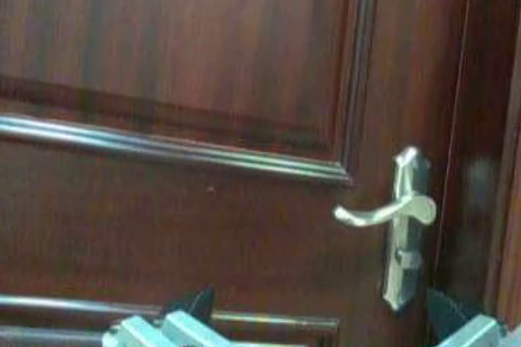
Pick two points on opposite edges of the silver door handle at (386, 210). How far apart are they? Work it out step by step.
True span ≈ 12.3 cm
Opposite edges: (333, 213), (436, 209)
Span in pixels = √((436 − 333)² + (213 − 209)²) = 103 px
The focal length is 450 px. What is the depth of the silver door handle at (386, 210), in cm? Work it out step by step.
Depth = focal length × true span / span in pixels = 450 × 12.3 / 103 = 53.7 cm
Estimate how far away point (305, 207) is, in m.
0.55
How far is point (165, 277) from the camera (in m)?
0.52
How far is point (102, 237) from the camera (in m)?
0.50
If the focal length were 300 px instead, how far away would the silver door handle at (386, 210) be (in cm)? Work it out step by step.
Depth = focal length × true span / span in pixels = 300 × 12.3 / 103 = 35.8 cm
